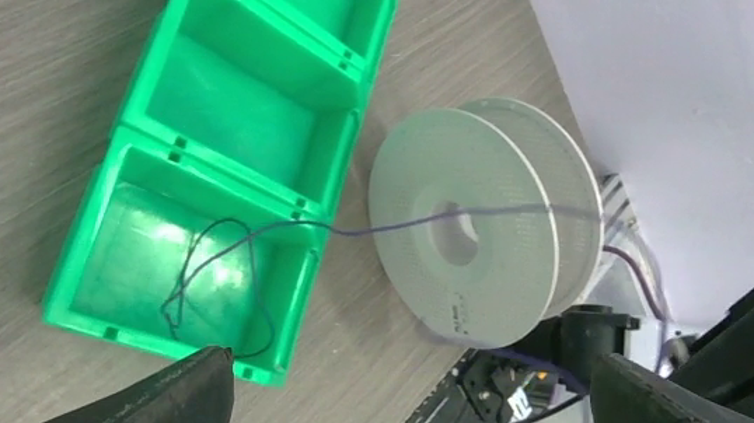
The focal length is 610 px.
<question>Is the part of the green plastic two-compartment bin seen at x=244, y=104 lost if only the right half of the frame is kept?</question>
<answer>Yes.</answer>
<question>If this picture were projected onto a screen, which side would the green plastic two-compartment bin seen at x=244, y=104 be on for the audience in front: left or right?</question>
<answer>Left.</answer>
